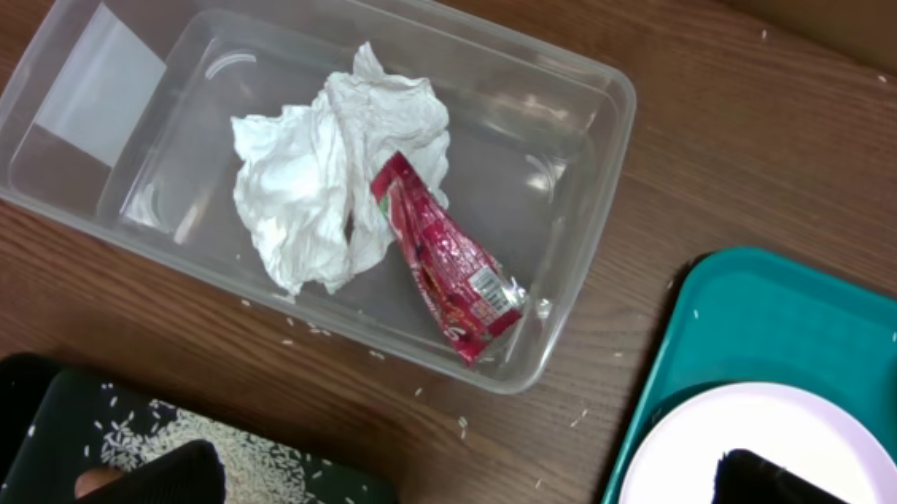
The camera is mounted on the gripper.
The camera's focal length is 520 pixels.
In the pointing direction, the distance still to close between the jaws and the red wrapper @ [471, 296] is nine inches.
